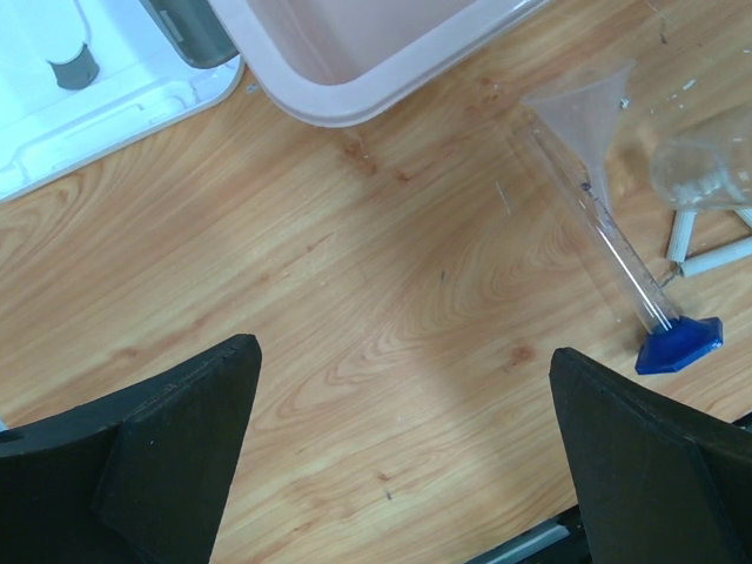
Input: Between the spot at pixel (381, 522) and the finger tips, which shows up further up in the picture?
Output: the finger tips
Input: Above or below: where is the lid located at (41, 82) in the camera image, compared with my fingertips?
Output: above
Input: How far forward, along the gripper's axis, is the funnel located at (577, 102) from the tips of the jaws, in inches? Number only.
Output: 8.1
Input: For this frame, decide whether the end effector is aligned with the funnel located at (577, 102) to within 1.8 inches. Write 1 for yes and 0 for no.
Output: 0
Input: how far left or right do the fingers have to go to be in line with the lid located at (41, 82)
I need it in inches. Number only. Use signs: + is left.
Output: 9.4
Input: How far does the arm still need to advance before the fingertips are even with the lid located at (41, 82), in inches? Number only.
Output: 8.7
